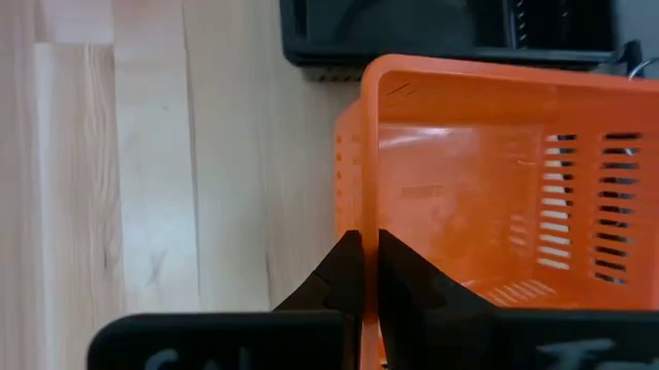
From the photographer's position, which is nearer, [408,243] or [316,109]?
[408,243]

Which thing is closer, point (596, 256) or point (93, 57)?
point (596, 256)

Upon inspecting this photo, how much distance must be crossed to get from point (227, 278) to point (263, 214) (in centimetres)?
4.8

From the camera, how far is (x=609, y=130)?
6.32 inches

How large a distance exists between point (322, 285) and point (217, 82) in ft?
0.653

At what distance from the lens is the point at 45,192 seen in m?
0.203

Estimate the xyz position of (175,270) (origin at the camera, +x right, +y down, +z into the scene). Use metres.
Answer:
(-0.102, 0.054, 0.215)

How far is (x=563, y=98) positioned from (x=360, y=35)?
13.5 cm

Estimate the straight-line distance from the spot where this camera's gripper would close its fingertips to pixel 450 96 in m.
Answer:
0.062

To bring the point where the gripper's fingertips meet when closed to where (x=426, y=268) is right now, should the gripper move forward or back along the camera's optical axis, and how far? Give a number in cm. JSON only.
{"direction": "back", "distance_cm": 3.3}

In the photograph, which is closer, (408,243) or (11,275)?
(408,243)

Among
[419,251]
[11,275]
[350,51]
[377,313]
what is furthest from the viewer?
[11,275]

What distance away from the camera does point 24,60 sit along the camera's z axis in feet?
0.673

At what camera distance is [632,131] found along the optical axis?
0.152 metres

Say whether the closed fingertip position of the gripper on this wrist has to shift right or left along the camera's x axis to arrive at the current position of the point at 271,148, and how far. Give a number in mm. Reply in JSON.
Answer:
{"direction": "left", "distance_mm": 53}

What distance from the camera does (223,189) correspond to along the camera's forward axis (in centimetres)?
22.4

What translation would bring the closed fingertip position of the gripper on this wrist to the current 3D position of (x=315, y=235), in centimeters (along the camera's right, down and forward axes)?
(-2.2, 1.4, 12.5)

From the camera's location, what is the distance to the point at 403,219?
0.556 feet

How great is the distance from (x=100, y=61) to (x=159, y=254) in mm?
131

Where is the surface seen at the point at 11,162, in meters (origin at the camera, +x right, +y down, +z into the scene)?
(-0.195, -0.015, 0.200)

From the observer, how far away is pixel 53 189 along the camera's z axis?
0.204 meters

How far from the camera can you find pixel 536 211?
193 mm

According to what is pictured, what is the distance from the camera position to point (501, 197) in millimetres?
187

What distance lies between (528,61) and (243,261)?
200 mm

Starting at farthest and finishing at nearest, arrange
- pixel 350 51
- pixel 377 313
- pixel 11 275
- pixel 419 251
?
pixel 11 275 → pixel 419 251 → pixel 350 51 → pixel 377 313

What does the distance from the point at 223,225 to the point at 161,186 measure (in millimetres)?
48

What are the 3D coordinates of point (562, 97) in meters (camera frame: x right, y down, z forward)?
(0.088, -0.035, 0.127)
